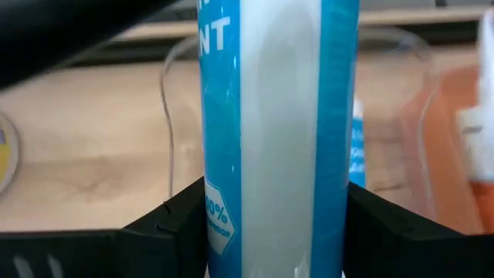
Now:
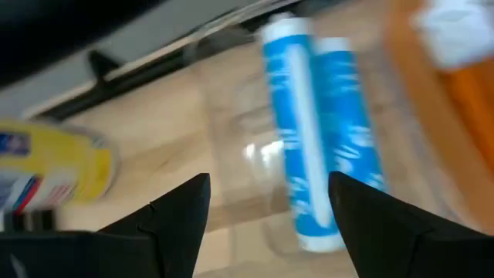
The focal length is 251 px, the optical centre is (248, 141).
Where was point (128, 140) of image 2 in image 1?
[45, 137]
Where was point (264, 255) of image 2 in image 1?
out of view
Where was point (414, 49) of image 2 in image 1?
[442, 142]
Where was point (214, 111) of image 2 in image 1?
[182, 134]
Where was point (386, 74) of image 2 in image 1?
[394, 152]
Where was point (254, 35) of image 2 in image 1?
hidden
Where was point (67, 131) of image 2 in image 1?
out of view
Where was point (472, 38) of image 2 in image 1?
out of view
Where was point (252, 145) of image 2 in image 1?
hidden
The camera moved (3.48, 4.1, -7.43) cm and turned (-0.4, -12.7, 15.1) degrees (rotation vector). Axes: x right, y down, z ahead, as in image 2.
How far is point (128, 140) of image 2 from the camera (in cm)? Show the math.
Same point in image 1: (45, 137)
Lens distortion: small
Without the rotation = (45, 137) rotated by (0.4, 12.7, -15.1) degrees = (128, 175)
Parallax in y = 175 − 140 = 35 px
Pixels from centre = 175 − 141 = 34 px
Depth = (focal length × move down − pixels from centre × move ahead) / parallax = (251 × 4.1 − 34 × (-7.43)) / 35 = (1029.1 − (-252.62)) / 35 = 1281.72 / 35 = 36.6 cm
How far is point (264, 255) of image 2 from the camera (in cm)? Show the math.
Same point in image 1: out of view, so can't triangulate
Depth ≈ 29.0 cm
